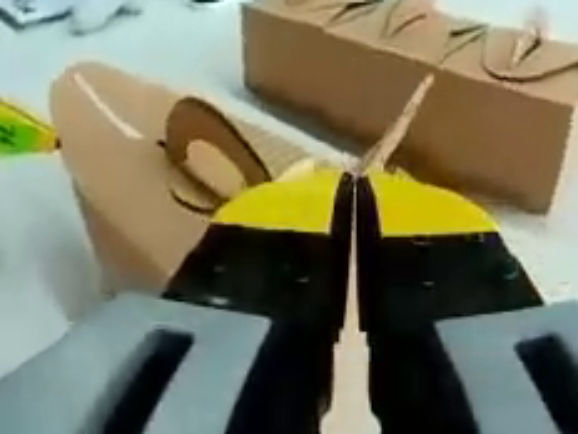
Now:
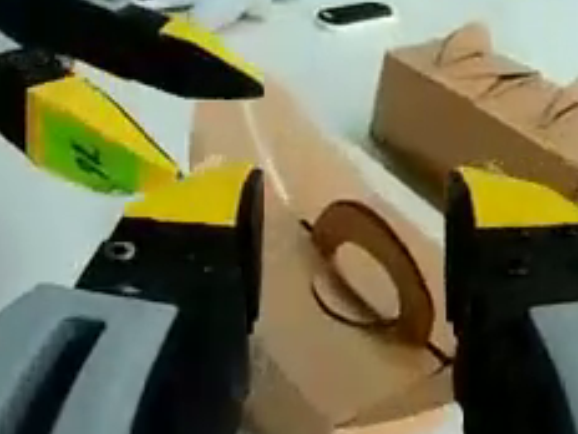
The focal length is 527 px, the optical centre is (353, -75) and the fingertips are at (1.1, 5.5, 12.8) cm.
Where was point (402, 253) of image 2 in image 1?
[244, 147]
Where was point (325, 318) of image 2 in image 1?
[182, 210]
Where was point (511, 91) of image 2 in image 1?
[361, 16]
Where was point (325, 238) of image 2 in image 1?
[177, 148]
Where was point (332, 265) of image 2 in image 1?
[185, 168]
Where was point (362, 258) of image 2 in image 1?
[209, 153]
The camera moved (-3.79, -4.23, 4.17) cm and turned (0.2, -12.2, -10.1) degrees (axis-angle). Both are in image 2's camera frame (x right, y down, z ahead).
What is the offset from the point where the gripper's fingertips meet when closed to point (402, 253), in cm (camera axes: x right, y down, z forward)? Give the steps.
Match in image 1: (244, 147)
Lens distortion: too large to triangulate
Depth by eye ~ 15.4 cm
Right of the camera ~ 1.7 cm
Down from the camera ~ 11.2 cm
Offset = (right, down, depth) - fingertips = (1.7, 11.2, 15.4) - (1.1, 5.5, 12.8) = (0.6, 5.7, 2.6) cm
Between the fingers? no
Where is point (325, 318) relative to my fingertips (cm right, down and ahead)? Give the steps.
Match in image 1: (182, 210)
Lens distortion: too large to triangulate
Depth by eye ~ 15.3 cm
Right of the camera ~ -1.0 cm
Down from the camera ~ 14.3 cm
Offset = (right, down, depth) - fingertips = (-1.0, 14.3, 15.3) - (1.1, 5.5, 12.8) = (-2.1, 8.8, 2.5) cm
Between the fingers? no
